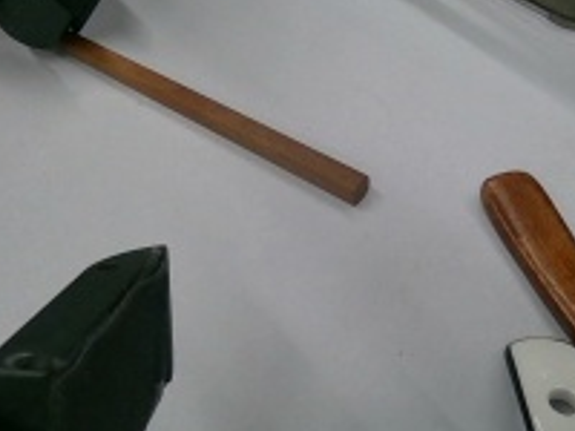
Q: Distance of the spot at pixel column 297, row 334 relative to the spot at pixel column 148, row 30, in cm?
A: 13.4 centimeters.
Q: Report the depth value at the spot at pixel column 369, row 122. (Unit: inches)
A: 7.4 inches.
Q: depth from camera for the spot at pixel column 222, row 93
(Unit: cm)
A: 20.2 centimeters.
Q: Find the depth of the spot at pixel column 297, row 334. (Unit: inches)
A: 5.7 inches.
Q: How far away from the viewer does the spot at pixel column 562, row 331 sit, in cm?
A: 14.0 centimeters.
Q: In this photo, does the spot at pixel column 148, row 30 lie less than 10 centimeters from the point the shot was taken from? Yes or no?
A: No.
